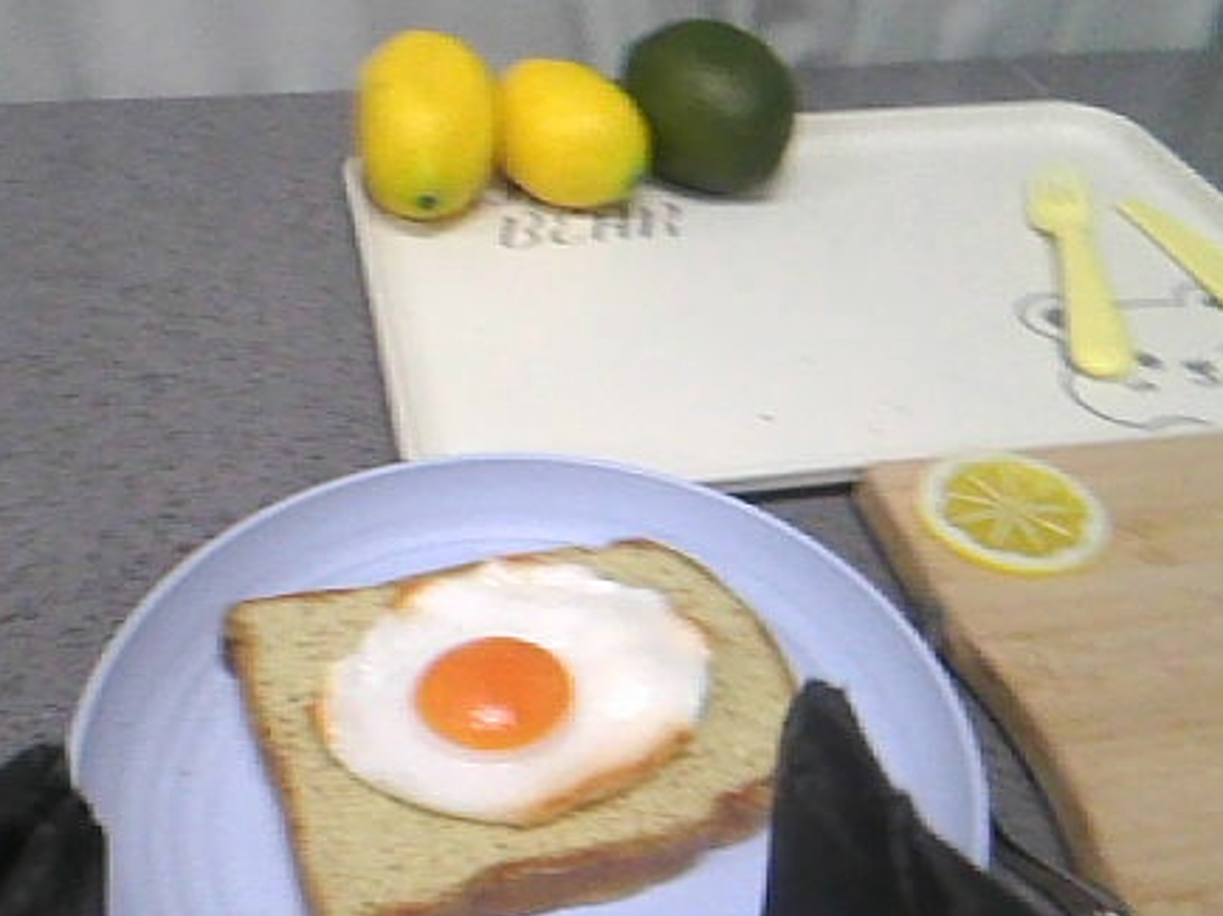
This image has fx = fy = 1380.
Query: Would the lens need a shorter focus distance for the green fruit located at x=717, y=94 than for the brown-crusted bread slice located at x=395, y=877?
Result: no
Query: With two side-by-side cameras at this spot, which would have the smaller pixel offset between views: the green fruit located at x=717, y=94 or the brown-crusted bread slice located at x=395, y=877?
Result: the green fruit
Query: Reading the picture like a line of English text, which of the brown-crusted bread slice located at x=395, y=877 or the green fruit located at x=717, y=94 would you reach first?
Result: the brown-crusted bread slice
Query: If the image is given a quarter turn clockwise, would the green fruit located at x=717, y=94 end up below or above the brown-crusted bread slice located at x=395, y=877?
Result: below
